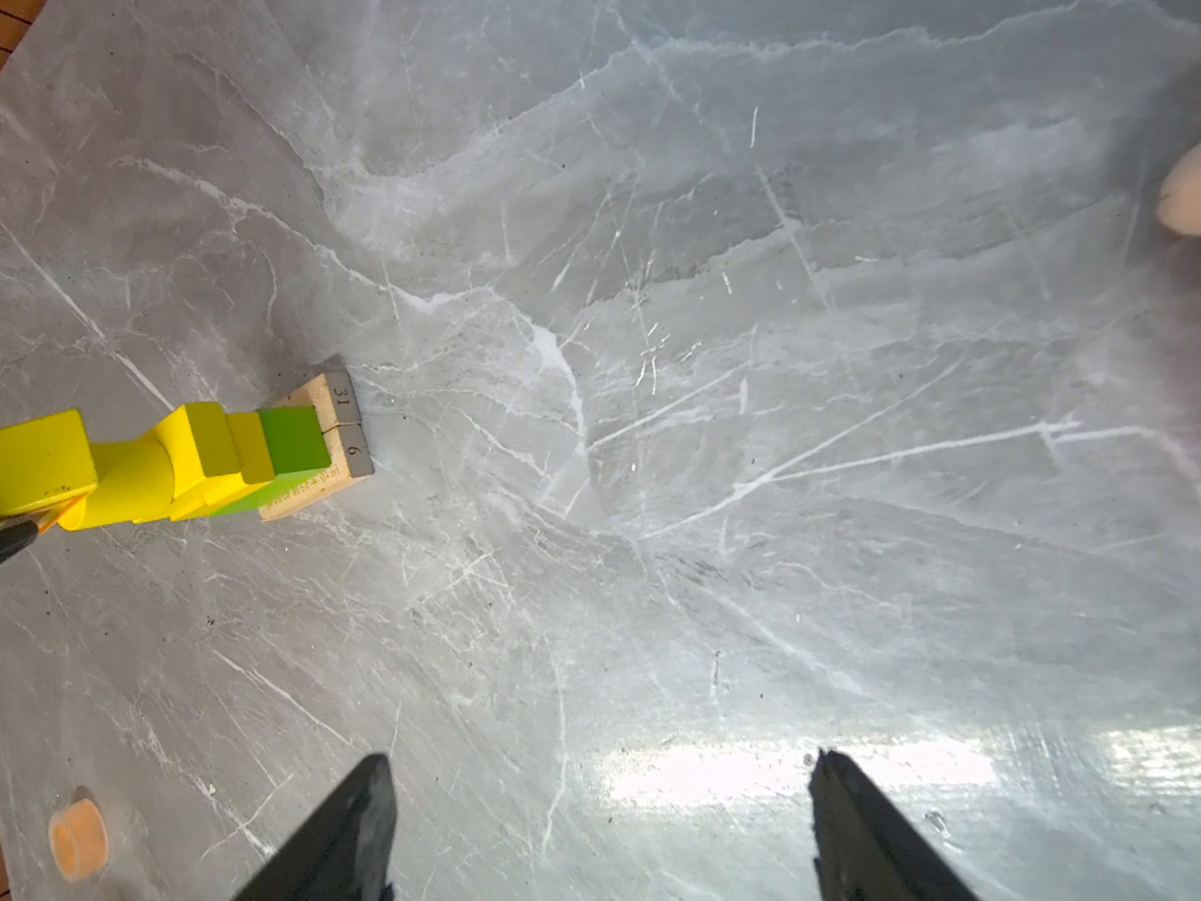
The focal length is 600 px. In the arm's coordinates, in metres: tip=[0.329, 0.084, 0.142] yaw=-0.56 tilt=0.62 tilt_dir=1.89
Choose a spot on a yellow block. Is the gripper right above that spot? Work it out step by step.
Yellow block: pixel (22, 469)
Where the gripper would land: (778, 569)
Gap right in the image: about -0.224 m
Gap up in the image: about 0.033 m
Image right, in the arm's axes = (cos(yaw), sin(yaw)) = (cos(-0.56), sin(-0.56)) = (0.847, -0.531)
Image up, in the arm's axes = (-sin(yaw), cos(yaw)) = (0.531, 0.847)
Move = gap right * image right + gap up * image up = -0.224 * (0.847, -0.531) + 0.033 * (0.531, 0.847) = (-0.172, 0.147) m
Goal = tip + move = (0.329, 0.084) + (-0.172, 0.147) = (0.157, 0.231) m
Length of the move = sqrt((-0.172)^2 + 0.147^2) = 0.226 m
Lined up (within 0.02 m)? 0.226 >= 0.02, so no
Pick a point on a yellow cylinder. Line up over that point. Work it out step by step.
Yellow cylinder: pixel (135, 469)
Where the gripper would land: (778, 569)
Gap right in the image: about -0.227 m
Gap up in the image: about 0.029 m
Image right, in the arm's axes = (cos(yaw), sin(yaw)) = (cos(-0.56), sin(-0.56)) = (0.847, -0.531)
Image up, in the arm's axes = (-sin(yaw), cos(yaw)) = (0.531, 0.847)
Move = gap right * image right + gap up * image up = -0.227 * (0.847, -0.531) + 0.029 * (0.531, 0.847) = (-0.177, 0.145) m
Goal = tip + move = (0.329, 0.084) + (-0.177, 0.145) = (0.152, 0.229) m
Length of the move = sqrt((-0.177)^2 + 0.145^2) = 0.229 m
Lined up before moving (within 0.02 m)? 0.229 >= 0.02, so no
